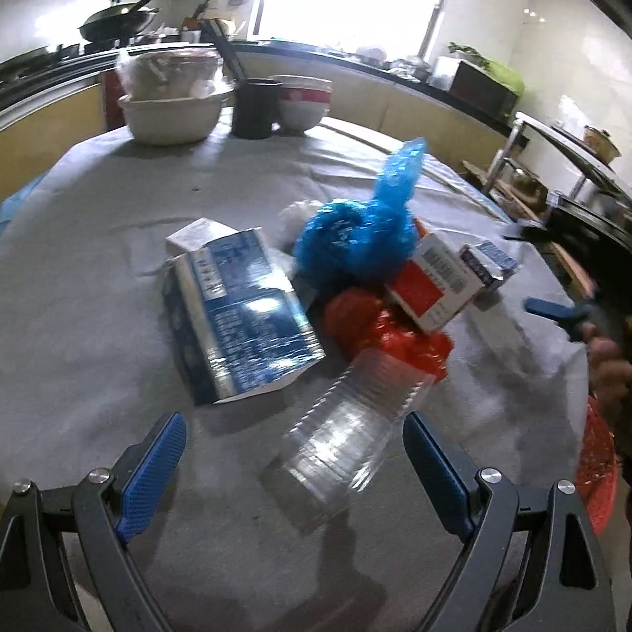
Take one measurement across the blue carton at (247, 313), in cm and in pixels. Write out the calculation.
Physical span ≈ 7.8 cm
Endpoints: (174, 347), (294, 292)
Apparent span = √((294 − 174)² + (347 − 292)²) = 132 px
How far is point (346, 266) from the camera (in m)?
0.171
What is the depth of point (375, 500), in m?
0.146
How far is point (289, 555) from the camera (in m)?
0.122
